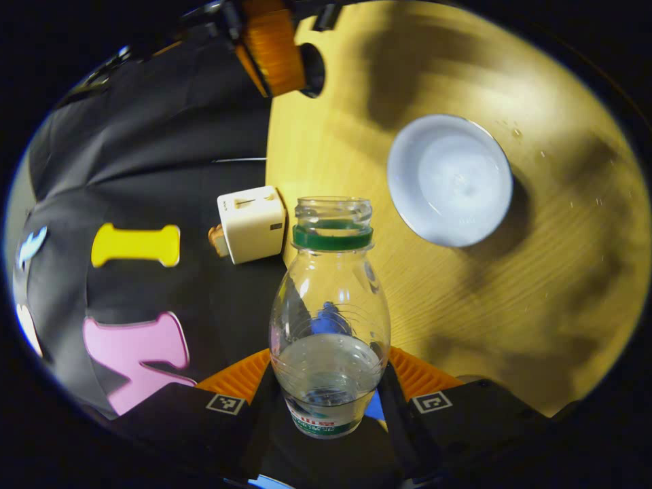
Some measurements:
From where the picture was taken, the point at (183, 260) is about 52 centimeters away.
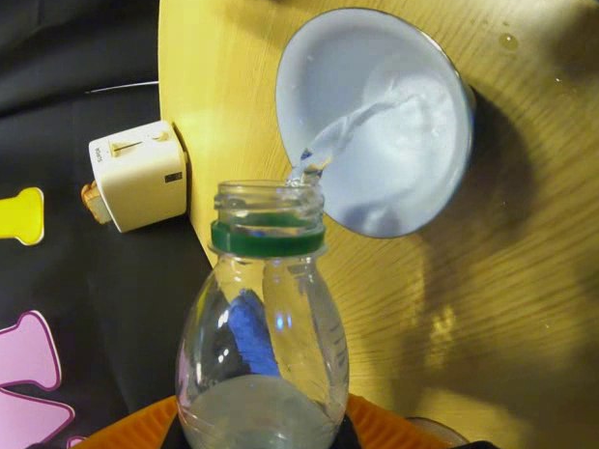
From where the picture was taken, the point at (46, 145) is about 61 centimeters away.
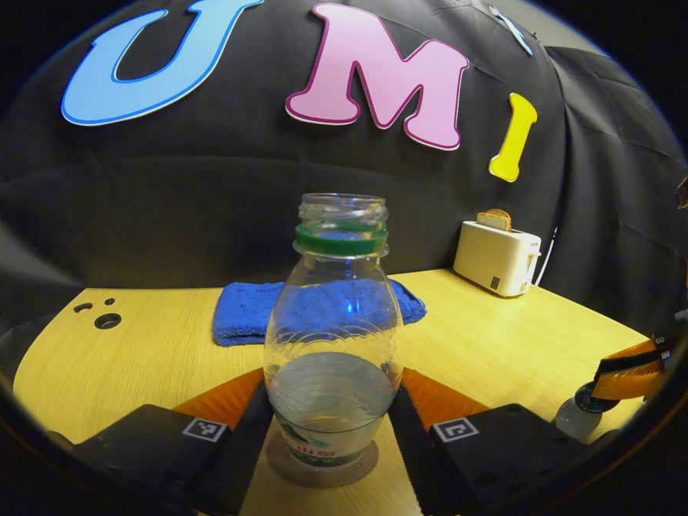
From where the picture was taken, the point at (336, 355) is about 9 centimeters away.
